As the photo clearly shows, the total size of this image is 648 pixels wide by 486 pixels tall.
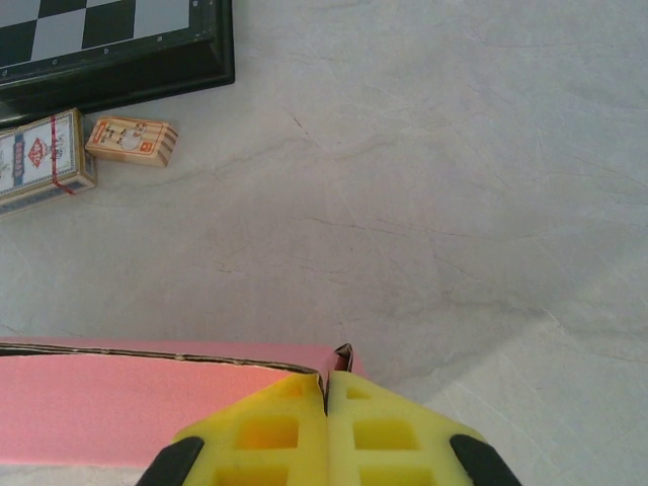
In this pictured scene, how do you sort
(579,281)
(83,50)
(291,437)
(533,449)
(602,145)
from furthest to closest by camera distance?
1. (83,50)
2. (602,145)
3. (579,281)
4. (533,449)
5. (291,437)

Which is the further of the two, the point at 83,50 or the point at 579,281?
the point at 83,50

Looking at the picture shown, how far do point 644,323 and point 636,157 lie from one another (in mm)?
100

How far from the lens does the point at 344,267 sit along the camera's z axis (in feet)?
0.79

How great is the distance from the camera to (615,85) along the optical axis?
25.3 cm

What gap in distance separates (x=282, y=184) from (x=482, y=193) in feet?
0.42

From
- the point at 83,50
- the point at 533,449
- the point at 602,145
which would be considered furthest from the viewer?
the point at 83,50

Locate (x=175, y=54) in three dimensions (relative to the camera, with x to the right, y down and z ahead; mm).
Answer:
(-99, -132, 273)

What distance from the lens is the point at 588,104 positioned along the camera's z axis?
0.25 metres

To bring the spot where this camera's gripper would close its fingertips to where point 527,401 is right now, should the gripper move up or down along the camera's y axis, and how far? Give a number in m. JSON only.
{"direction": "down", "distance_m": 0.046}

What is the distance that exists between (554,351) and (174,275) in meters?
0.23

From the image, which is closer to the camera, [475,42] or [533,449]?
[533,449]

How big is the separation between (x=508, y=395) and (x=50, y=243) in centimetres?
30.9

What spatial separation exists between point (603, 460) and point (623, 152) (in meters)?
0.17

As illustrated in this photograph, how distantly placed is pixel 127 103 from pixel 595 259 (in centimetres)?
33.8

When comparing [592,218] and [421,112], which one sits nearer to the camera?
[592,218]

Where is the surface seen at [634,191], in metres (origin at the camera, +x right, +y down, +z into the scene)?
(0.183, -0.031, 0.229)

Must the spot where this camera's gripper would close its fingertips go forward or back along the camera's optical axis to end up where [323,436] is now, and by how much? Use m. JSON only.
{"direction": "back", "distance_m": 0.029}

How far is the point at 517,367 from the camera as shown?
209 millimetres

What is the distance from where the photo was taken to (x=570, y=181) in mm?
237

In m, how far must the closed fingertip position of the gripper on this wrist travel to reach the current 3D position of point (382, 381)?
0.14

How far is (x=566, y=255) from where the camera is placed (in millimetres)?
224

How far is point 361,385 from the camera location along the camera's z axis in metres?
0.08

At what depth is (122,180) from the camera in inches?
11.33

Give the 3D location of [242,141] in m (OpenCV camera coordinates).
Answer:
(-0.055, -0.073, 0.283)

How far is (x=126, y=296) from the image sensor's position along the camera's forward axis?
25.8cm

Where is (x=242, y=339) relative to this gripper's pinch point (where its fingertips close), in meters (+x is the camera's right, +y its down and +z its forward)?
(-0.047, 0.022, 0.144)
